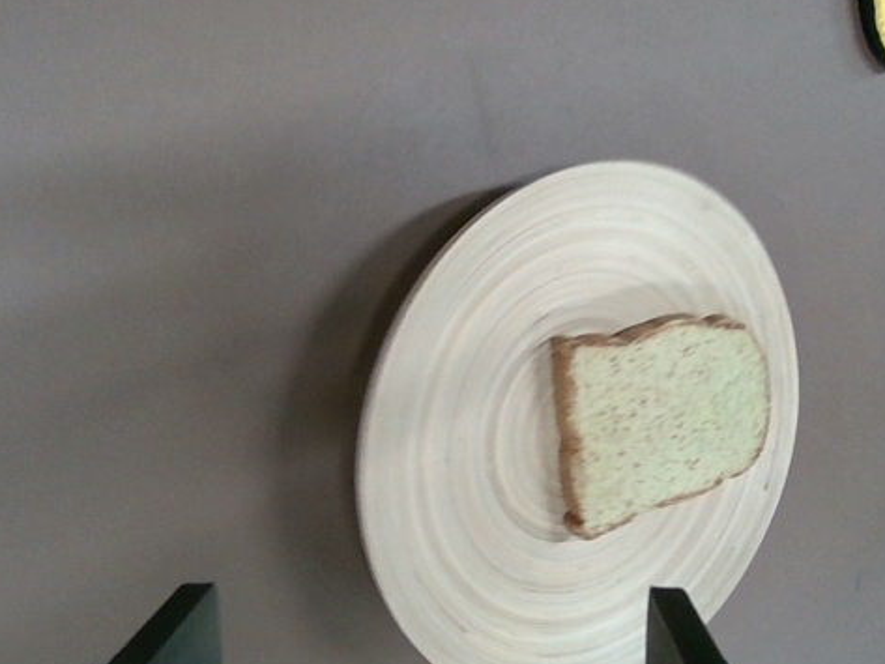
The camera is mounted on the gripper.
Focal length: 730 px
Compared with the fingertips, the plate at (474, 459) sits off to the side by 0.007m right.
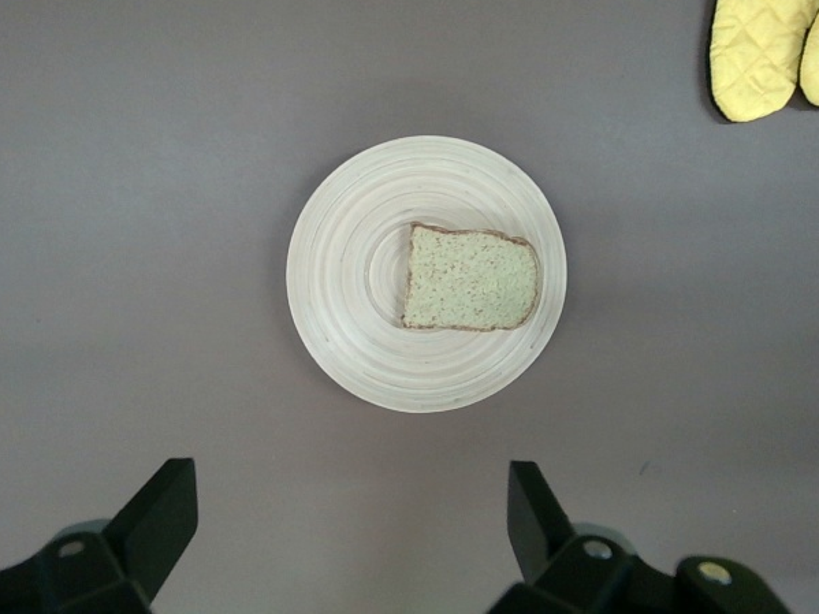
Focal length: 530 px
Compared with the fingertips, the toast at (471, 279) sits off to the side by 0.102m right.
